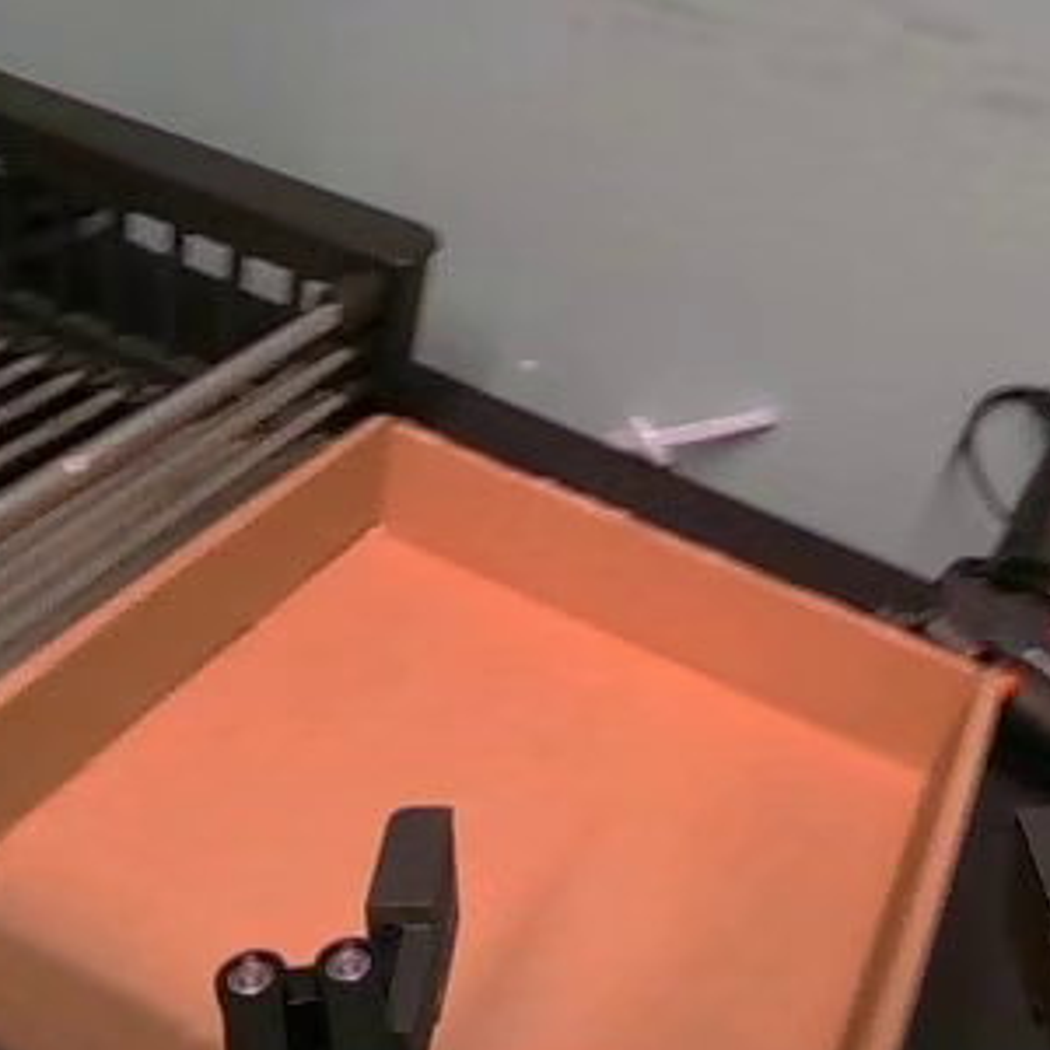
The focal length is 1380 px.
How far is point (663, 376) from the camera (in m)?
0.514
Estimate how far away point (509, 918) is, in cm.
31.9
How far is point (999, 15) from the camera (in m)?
0.419
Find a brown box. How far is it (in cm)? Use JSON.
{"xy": [705, 775], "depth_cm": 37.6}
